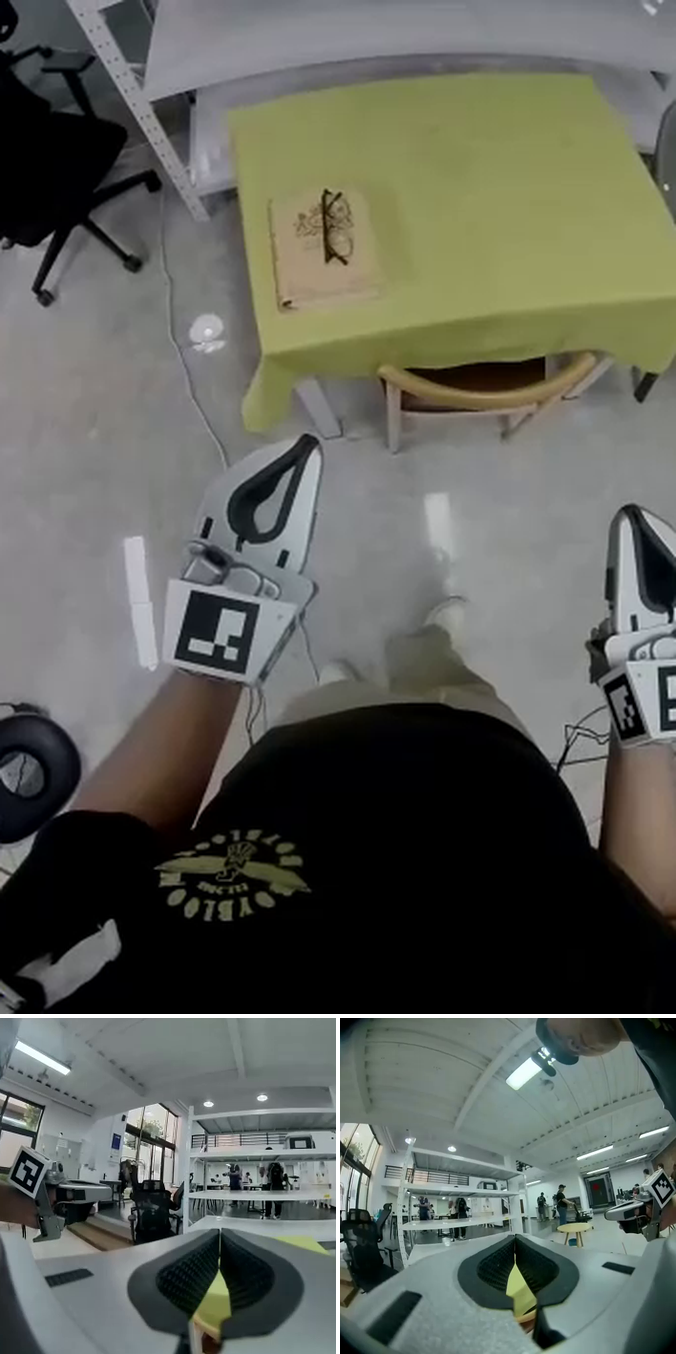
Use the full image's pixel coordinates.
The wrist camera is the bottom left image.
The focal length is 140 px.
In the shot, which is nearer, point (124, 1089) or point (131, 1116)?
point (124, 1089)

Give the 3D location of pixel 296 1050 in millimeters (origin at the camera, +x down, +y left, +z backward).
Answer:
(-1770, -1516, -837)

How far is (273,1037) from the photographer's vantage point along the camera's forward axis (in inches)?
33.04

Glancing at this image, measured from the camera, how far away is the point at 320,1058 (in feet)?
2.41

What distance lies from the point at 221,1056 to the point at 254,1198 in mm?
1991

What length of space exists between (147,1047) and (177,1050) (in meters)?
0.43

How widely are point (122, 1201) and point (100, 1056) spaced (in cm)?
426.8

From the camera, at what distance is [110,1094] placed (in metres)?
3.06

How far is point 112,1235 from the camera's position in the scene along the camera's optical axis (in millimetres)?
2856

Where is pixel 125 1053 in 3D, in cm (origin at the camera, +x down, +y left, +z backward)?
(-190.7, 81.3, -173.5)

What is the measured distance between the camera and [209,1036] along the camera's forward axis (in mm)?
1174

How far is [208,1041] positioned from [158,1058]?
0.83 metres

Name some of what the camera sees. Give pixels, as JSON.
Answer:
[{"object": "table", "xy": [215, 1304]}]

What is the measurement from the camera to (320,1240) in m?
0.80

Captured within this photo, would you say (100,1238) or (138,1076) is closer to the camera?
(138,1076)

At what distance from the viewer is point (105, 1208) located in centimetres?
449.1

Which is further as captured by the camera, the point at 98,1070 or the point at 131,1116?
the point at 131,1116

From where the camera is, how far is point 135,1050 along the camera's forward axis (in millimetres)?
1645
